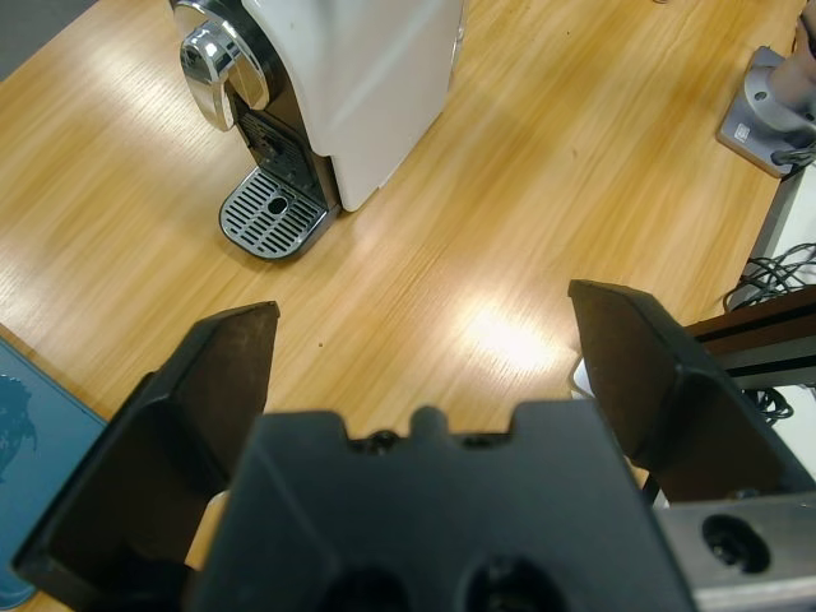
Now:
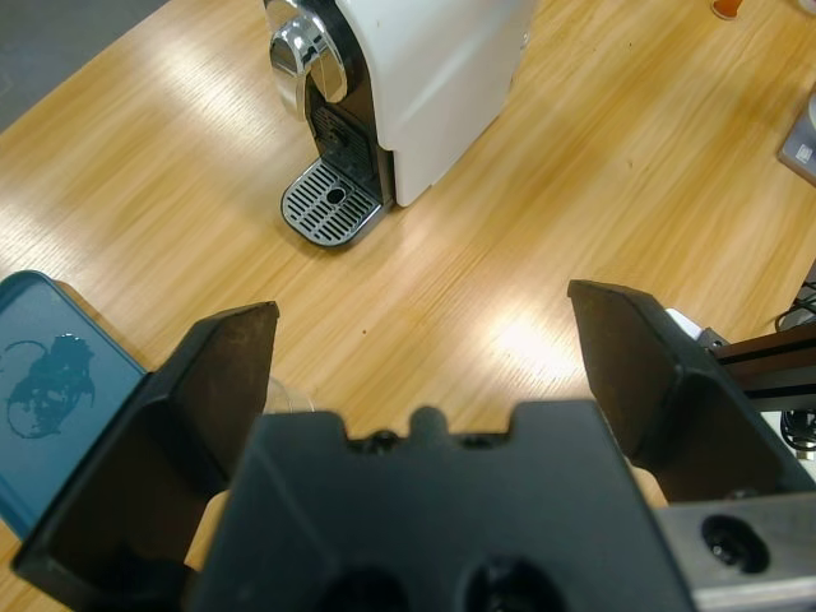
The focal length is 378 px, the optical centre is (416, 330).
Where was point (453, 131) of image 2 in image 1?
[394, 132]
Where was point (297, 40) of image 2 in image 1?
[209, 47]
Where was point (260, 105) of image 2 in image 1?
[191, 113]
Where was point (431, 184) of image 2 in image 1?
[378, 186]
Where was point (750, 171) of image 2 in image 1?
[691, 153]
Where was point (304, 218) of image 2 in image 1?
[245, 231]
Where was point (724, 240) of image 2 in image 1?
[670, 223]
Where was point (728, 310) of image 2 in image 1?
[678, 292]
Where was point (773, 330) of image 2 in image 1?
[722, 310]
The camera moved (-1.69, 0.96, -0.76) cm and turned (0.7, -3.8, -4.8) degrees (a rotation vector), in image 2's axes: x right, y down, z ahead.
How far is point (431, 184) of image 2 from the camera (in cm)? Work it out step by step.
Same point in image 1: (378, 186)
Lens distortion: small
With the camera's turn undone = (378, 186) rotated by (-0.7, 3.8, 4.8) degrees = (415, 190)
Parallax in x = 415 - 431 = -16 px
Pixels from centre = 415 - 416 = -1 px
Depth = (focal length * move right - pixels from centre * move ahead) / parallax = (378 * (-1.69) - (-1) * (-0.76)) / (-16) = (-638.82 - 0.76) / (-16) = -639.58 / (-16) = 40.0 cm
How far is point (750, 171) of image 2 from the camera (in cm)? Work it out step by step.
Same point in image 1: (691, 153)
Lens distortion: small
With the camera's turn undone = (691, 153) rotated by (-0.7, 3.8, 4.8) degrees = (744, 175)
Parallax in x = 744 - 750 = -6 px, too small to triangulate
Depth ≈ 42.8 cm
